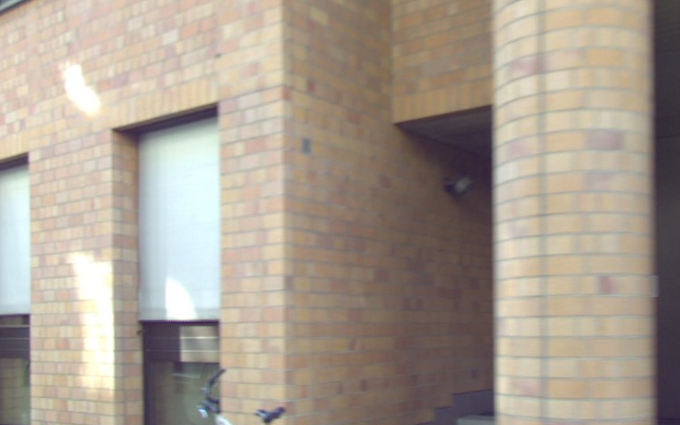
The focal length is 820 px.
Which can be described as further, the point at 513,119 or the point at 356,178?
the point at 356,178

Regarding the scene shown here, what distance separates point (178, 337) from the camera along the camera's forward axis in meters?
7.77

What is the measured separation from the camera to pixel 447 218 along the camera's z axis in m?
8.79

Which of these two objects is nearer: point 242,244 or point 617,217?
point 617,217

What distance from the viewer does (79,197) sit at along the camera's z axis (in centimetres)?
831

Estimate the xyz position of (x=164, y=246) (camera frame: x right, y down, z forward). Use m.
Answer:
(-1.70, 0.32, 7.90)

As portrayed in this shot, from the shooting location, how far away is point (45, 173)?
878 centimetres

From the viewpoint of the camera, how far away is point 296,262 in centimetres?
673

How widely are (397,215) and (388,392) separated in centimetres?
168

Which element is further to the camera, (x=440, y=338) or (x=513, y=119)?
(x=440, y=338)

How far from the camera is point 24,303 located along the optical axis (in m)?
9.40

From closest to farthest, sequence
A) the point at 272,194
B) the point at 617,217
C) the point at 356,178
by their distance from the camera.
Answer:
the point at 617,217 < the point at 272,194 < the point at 356,178

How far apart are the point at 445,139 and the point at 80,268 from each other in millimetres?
4005

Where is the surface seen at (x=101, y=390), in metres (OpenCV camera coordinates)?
(-2.36, 1.70, 7.87)

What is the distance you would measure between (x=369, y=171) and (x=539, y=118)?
2570mm

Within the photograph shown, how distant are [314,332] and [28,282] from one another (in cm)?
377

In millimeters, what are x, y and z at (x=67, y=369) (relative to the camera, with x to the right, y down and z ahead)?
(-2800, 1561, 8221)

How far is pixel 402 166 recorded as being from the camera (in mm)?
8172

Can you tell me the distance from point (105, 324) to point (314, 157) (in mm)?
2730

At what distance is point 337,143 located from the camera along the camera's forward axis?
288 inches

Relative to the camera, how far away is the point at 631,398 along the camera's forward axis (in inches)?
195

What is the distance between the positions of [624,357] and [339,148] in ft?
10.7

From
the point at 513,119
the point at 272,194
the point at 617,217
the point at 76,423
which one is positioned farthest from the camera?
the point at 76,423
